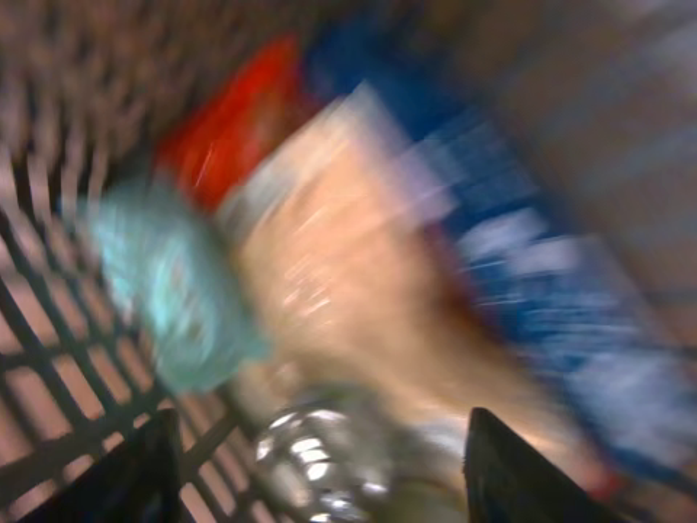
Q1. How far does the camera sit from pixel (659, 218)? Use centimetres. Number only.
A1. 25.1

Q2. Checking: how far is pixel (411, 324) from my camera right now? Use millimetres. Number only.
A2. 283

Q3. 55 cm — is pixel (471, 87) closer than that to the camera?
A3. yes

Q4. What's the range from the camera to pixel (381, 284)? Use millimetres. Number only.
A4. 283

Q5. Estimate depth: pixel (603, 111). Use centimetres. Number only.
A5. 23.3

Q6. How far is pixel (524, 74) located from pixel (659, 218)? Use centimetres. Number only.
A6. 10.3

